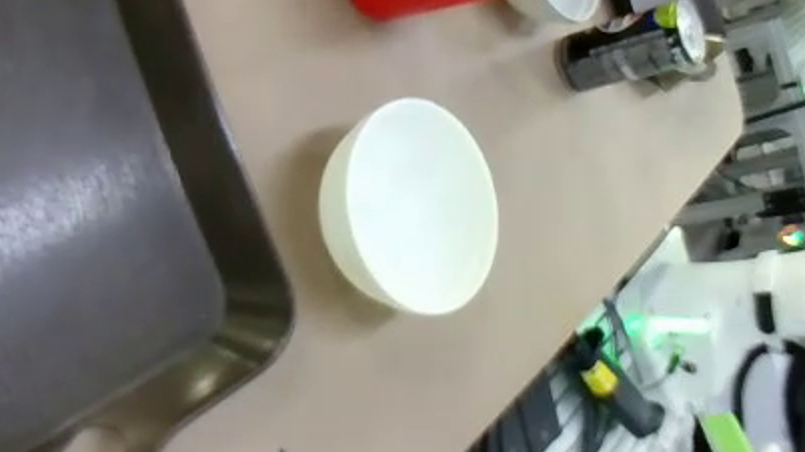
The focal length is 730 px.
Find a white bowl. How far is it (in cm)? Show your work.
Pixel: (411, 205)
Opposite edges: (407, 99), (407, 313)
Apparent span = 313 - 99 = 214 px
Physical span ~ 10.9 cm
Distance = focal length * physical span / apparent span = 730 * 10.9 / 214 = 37.2 cm
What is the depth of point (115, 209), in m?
0.282
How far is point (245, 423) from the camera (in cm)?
31.6
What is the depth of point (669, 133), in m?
0.759
